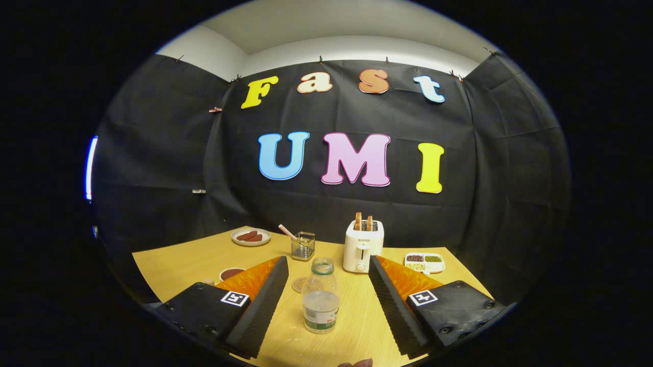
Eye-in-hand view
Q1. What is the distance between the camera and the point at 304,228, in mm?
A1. 871 mm

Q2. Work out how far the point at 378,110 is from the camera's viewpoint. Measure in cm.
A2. 77.8 cm

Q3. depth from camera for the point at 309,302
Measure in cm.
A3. 20.0 cm

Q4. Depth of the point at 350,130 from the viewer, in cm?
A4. 81.2 cm

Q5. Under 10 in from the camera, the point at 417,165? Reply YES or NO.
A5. NO

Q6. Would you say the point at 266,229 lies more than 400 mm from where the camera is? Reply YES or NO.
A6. YES

